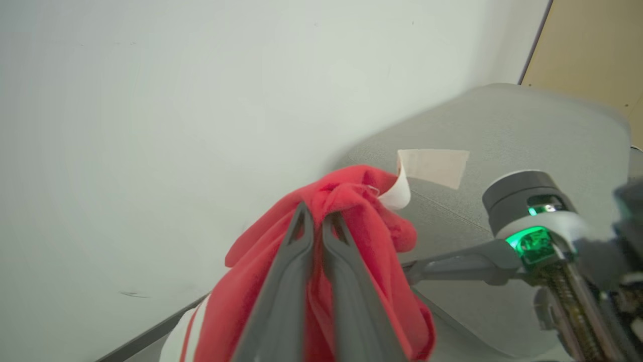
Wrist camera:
The distance from the camera to the spot at pixel x=346, y=242 is 3.1 inches.
The camera sees the spot at pixel x=77, y=52 at a depth of 11.3 inches.
Seen from the camera, of the spot at pixel x=505, y=42 and the spot at pixel x=510, y=319 the further one is the spot at pixel x=505, y=42.
In this photo, of the spot at pixel x=227, y=57 and the spot at pixel x=357, y=154, the one closer to the camera is the spot at pixel x=227, y=57.
The spot at pixel x=510, y=319 and the spot at pixel x=346, y=242 sit about 19.3 inches from each other.
The straight-line distance between the spot at pixel x=474, y=270 and the spot at pixel x=77, y=52 is 18.4 inches.
The depth of the spot at pixel x=474, y=270 is 4.9 inches.
